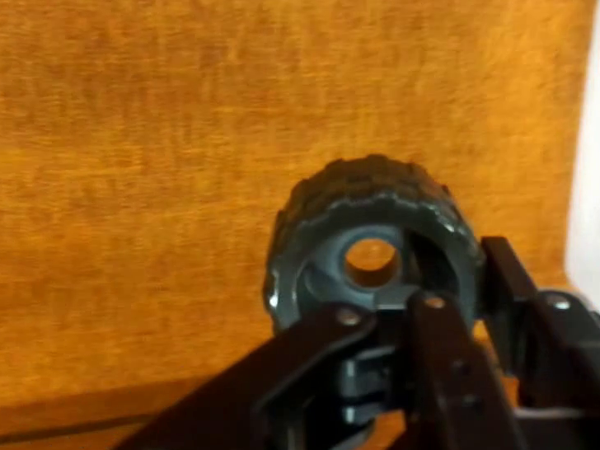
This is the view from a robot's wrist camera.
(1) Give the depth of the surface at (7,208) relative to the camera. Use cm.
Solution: ~30.6 cm.
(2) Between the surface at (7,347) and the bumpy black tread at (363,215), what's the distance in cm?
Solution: ~26.1 cm.
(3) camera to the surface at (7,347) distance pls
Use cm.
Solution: ~33.7 cm.
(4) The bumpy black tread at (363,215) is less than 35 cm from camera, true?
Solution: Yep.
